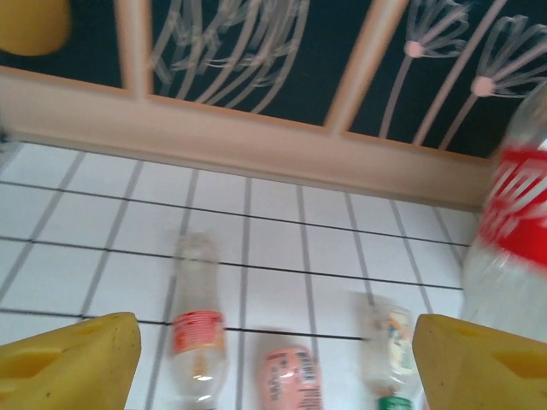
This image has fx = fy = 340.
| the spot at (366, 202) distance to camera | 68 centimeters |
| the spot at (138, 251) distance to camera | 49 centimeters |
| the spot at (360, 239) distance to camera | 61 centimeters |
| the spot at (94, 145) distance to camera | 61 centimeters |
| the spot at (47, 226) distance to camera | 48 centimeters |
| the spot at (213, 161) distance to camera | 65 centimeters |
